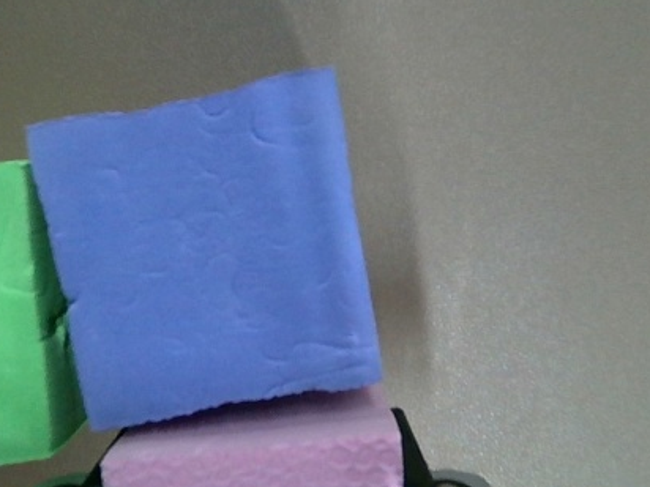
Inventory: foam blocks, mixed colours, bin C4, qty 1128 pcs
Query: Quick one: depth of the spot at (204, 249)?
Result: Depth: 4.5 inches.
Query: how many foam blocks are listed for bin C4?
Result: Bin C4 is listed with 1128 pcs.
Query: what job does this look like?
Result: Looks like handling or arranging soft coloured blocks.
Query: I want the one farther from the camera, the point at (175, 194) or the point at (635, 320).
Result: The point at (635, 320) is the more distant one.
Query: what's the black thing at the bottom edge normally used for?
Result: gripping and holding objects
Query: From this vantage point, how far off is the point at (111, 286)?
Result: Roughly 4.5 inches from the viewpoint.
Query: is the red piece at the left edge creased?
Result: it's green, not red, and yes, it's creased
